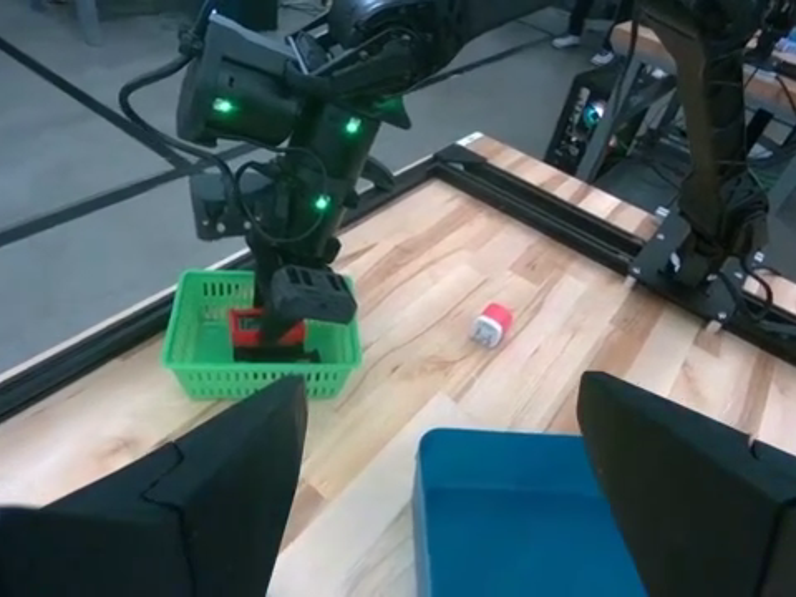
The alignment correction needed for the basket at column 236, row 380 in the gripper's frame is 6 inches to the left and 6 inches down.
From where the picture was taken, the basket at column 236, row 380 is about 17 inches away.
